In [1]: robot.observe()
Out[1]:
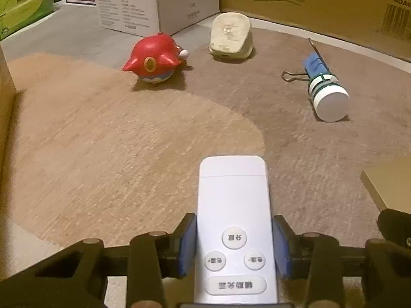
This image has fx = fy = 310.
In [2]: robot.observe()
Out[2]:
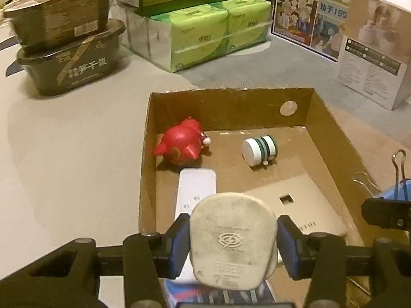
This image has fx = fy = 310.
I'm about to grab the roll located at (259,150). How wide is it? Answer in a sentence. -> The span of the roll located at (259,150) from edge to edge is 4.1 cm.
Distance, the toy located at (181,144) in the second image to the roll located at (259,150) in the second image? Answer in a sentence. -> The distance from the toy located at (181,144) in the second image to the roll located at (259,150) in the second image is 8.7 cm.
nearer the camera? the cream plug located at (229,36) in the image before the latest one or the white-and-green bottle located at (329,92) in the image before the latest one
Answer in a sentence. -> Looking at the cream plug located at (229,36) in the image before the latest one and the white-and-green bottle located at (329,92) in the image before the latest one, what sits nearer the lens is the white-and-green bottle.
